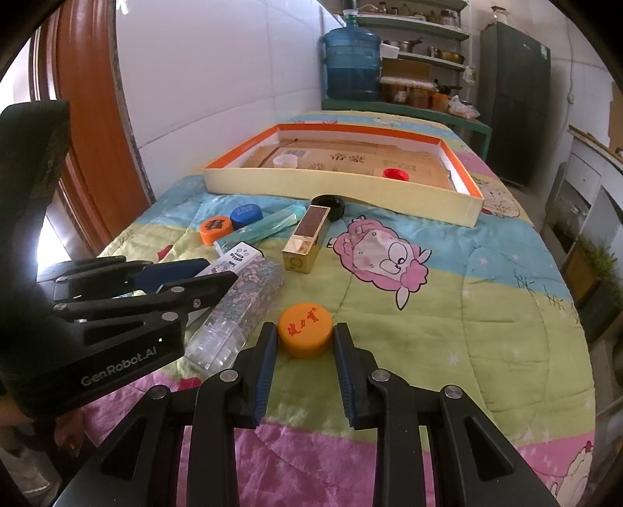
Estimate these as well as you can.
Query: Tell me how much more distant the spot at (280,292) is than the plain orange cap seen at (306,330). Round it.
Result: 0.04 m
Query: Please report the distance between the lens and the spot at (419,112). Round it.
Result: 0.81 m
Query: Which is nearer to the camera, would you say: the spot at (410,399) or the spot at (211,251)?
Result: the spot at (410,399)
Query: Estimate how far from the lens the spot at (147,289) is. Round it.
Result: 0.13 m
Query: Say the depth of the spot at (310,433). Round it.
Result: 0.09 m
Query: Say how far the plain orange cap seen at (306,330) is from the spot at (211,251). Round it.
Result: 0.11 m
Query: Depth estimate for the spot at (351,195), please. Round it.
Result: 0.21 m
